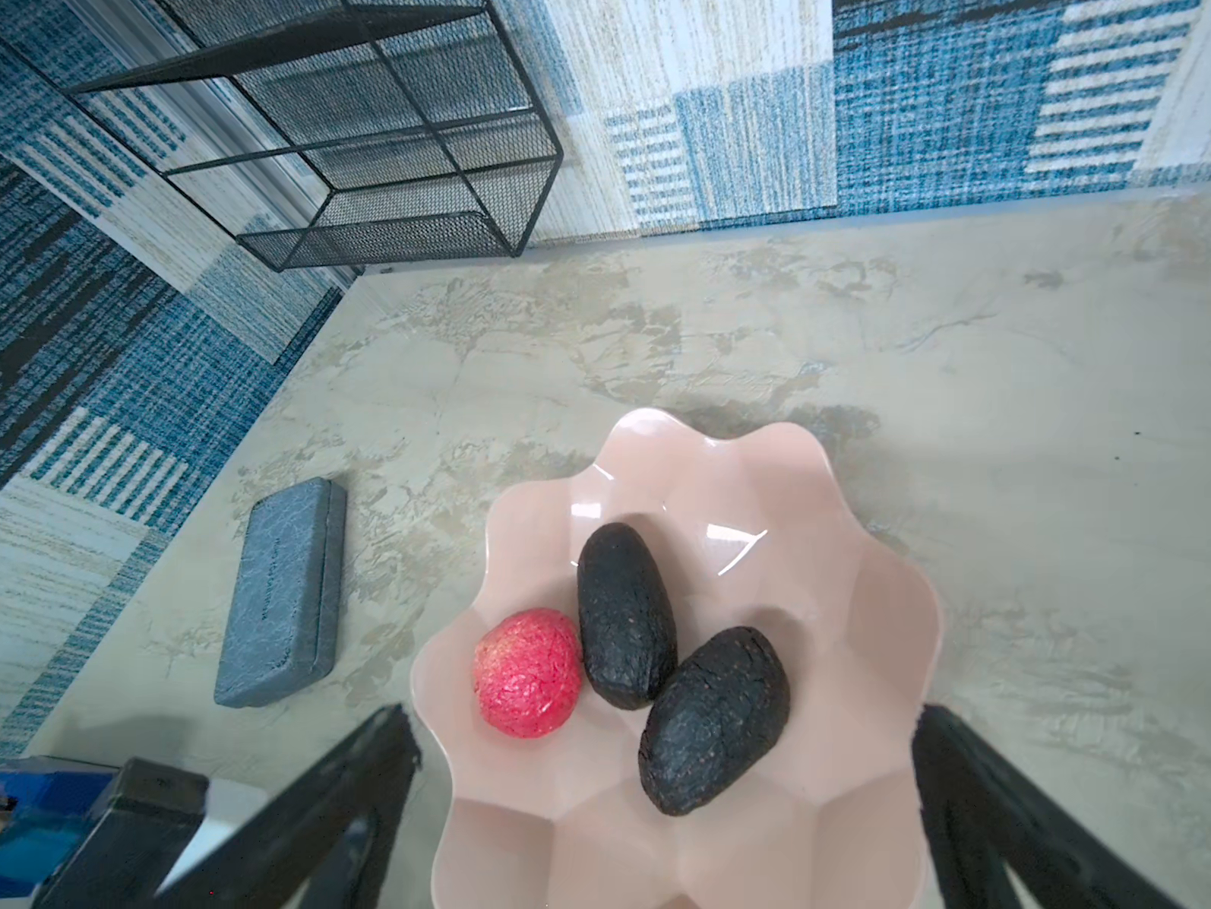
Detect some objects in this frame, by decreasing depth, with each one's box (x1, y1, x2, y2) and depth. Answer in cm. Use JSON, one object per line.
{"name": "black wire mesh rack", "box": [66, 0, 563, 271], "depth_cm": 49.1}
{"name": "gray rectangular block", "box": [214, 478, 346, 707], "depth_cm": 35.2}
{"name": "black oval object", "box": [577, 522, 678, 710], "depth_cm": 25.9}
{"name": "pink round ball", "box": [473, 608, 581, 739], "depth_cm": 24.7}
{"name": "black oval object", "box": [639, 626, 790, 816], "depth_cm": 22.5}

